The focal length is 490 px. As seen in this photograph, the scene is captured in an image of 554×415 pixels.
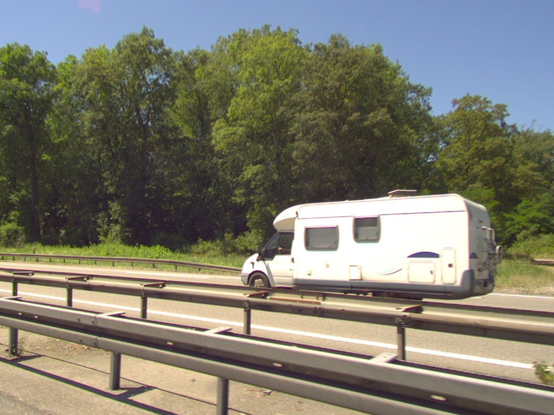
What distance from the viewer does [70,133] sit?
69504mm

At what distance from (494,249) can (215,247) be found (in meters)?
36.7

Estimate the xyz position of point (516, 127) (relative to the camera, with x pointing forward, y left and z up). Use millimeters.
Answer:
(56038, -24212, 7915)

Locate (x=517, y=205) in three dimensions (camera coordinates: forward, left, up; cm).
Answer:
(1112, -487, 1)

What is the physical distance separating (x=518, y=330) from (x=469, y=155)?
174 feet

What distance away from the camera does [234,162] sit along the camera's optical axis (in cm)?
4864

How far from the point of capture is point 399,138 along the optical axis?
148 feet

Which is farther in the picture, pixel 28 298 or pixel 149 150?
pixel 149 150

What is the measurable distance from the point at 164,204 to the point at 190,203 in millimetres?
3291

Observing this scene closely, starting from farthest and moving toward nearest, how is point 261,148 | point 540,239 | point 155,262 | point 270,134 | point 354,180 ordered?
point 270,134
point 261,148
point 354,180
point 155,262
point 540,239

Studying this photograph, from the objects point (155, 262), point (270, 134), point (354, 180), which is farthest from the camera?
point (270, 134)

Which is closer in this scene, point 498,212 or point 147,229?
point 498,212

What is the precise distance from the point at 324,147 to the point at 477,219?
2443cm

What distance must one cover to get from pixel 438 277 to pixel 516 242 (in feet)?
5.49

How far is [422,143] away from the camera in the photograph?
5602 cm

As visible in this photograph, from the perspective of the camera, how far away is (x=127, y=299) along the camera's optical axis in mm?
11829

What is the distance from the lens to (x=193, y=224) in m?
52.9

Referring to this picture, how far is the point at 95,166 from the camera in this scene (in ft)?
195

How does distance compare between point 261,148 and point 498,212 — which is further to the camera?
point 261,148

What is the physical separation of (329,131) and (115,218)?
89.4 feet

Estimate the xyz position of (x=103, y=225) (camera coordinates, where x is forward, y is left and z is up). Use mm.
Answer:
(55688, 20704, -2015)

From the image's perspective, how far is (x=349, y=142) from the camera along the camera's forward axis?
1562 inches

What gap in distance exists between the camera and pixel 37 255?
43.7 metres
